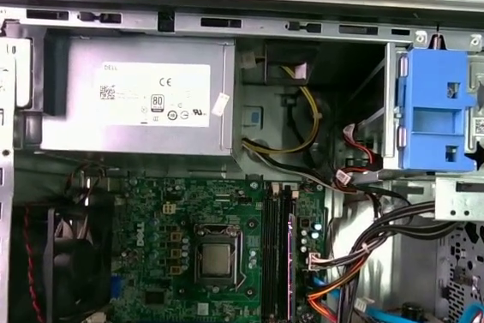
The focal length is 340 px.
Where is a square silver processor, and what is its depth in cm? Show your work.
Pixel: (216, 257)
Endpoints: (216, 243), (216, 276)
Span in the image = 276 - 243 = 33 px
Actual span ~ 3.6 cm
Distance = focal length * actual span / span in the image = 340 * 3.6 / 33 = 37.1 cm
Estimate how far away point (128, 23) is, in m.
0.220
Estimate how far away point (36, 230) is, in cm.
22.8
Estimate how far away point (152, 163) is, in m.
0.306
